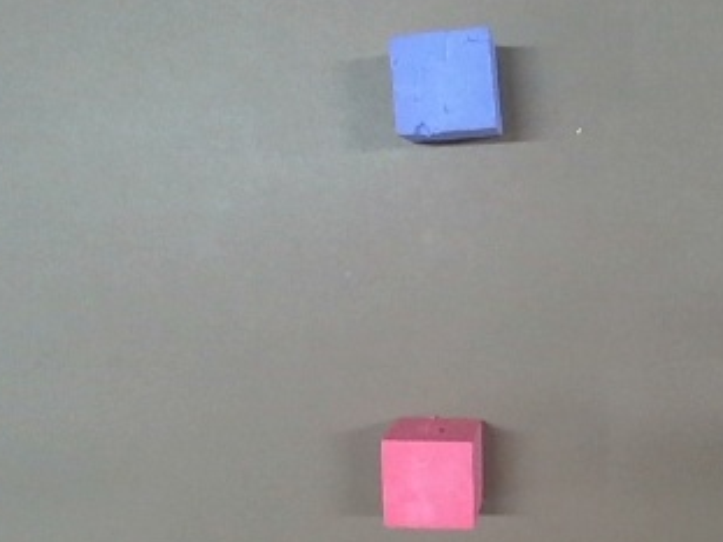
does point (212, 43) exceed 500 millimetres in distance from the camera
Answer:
yes
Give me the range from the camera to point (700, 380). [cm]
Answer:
58.5 centimetres
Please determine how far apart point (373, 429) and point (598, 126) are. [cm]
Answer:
25.9 centimetres
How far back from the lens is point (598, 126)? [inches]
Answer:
23.2 inches
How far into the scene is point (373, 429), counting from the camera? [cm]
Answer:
63.8 centimetres
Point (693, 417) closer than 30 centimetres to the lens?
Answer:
no
